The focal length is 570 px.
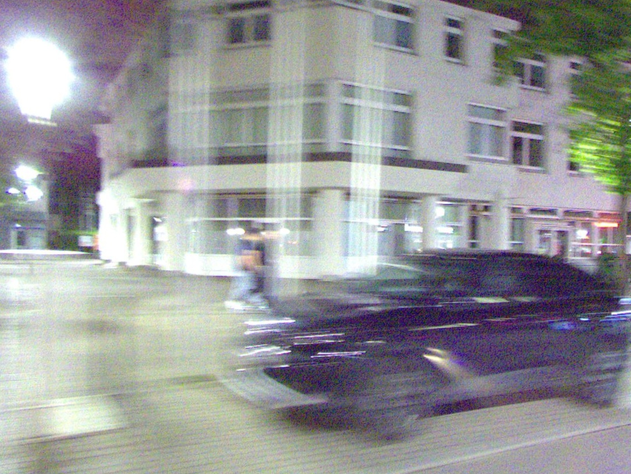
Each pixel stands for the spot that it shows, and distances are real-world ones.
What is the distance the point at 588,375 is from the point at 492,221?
69.0 feet

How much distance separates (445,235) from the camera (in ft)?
86.2

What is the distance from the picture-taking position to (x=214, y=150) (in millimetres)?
23542

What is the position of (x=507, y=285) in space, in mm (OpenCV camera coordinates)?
(1885, 460, 5648)

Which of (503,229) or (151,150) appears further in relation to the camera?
(503,229)

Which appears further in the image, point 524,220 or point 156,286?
point 524,220

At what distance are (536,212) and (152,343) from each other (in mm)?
24318

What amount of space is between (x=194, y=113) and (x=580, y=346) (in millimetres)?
4702

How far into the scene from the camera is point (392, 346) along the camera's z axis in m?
4.45

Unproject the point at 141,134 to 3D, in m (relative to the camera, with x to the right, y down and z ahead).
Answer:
(-8.23, -4.60, 27.11)

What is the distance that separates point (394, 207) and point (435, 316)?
20.7 metres

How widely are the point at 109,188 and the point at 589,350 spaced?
34063mm

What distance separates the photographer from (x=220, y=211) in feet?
80.8

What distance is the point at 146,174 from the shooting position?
22.6 m

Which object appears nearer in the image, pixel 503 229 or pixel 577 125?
pixel 577 125

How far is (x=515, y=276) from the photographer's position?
18.6 feet

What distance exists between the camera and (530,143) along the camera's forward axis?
29.5 metres

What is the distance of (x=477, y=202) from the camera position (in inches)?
1060

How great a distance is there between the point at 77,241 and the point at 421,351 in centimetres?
4842

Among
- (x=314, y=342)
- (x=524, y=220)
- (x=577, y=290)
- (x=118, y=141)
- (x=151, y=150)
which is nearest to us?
(x=314, y=342)

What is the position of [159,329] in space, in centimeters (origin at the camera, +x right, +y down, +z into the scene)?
(-275, 156, 1002)

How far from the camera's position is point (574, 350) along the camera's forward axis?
553cm

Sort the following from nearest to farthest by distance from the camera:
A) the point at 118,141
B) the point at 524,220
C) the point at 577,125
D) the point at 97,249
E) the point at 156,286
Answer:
the point at 577,125
the point at 156,286
the point at 524,220
the point at 118,141
the point at 97,249
